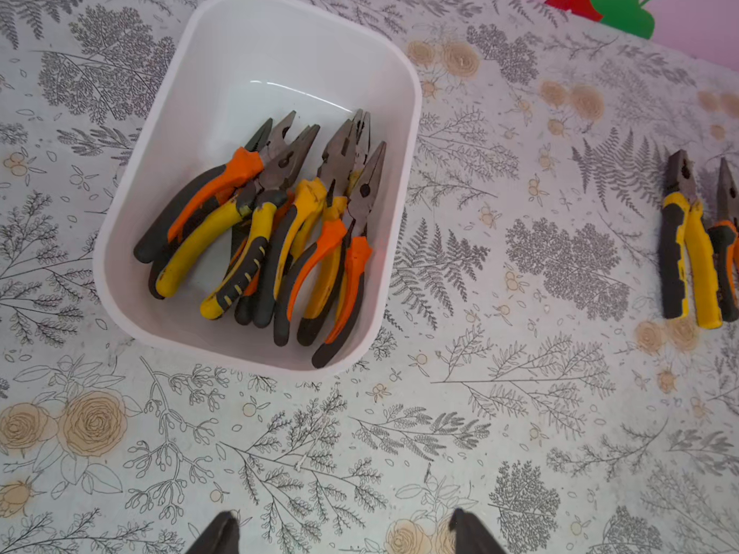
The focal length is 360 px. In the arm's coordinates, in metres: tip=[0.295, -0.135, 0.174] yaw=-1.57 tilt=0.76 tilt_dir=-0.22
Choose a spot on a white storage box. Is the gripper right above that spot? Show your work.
White storage box: at (166, 153)
Where the gripper would land: (309, 464)
Gap right in the picture ≈ -0.103 m
Gap up in the picture ≈ 0.187 m
Picture right, in the arm's axes = (cos(yaw), sin(yaw)) = (cos(-1.57), sin(-1.57)) = (0.001, -1.000)
Picture up, in the arm's axes = (-sin(yaw), cos(yaw)) = (1.000, 0.001)
Move = gap right × picture right + gap up × picture up = -0.103 × (0.001, -1.000) + 0.187 × (1.000, 0.001) = (0.187, 0.103) m
Target = tip + move = (0.295, -0.135) + (0.187, 0.103) = (0.482, -0.032) m
Length of the move = √(0.187² + 0.103²) = 0.213 m
Lined up (within 0.02 m)? 0.213 ≥ 0.02, so no
